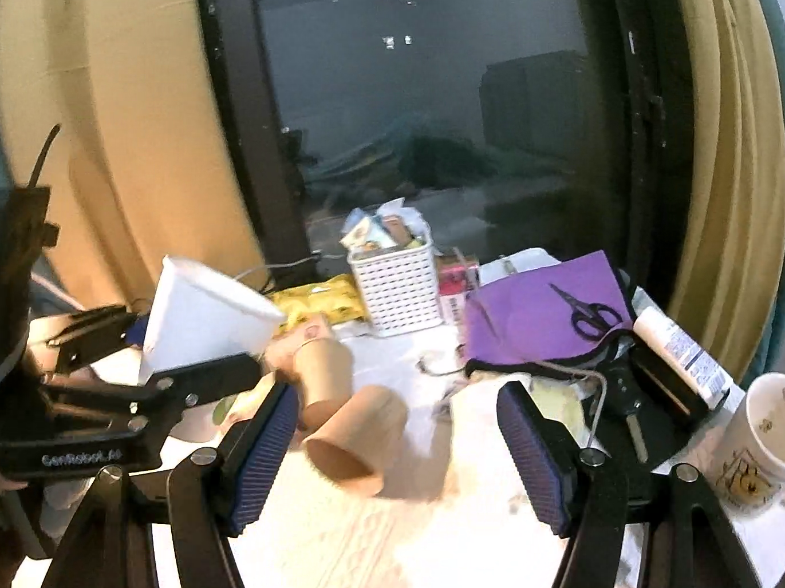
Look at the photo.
[request] Estimate depth: the cup located at column 356, row 446.
[reply] 24.2cm
[request] Width of the white basket greater than 23cm? Reply YES or NO.
[reply] NO
[request] How much distance lies between the cup located at column 356, row 446 and the white basket located at column 397, row 283, point to point?
[reply] 22.8cm
[request] Camera distance of the white basket?
[reply] 43.1cm
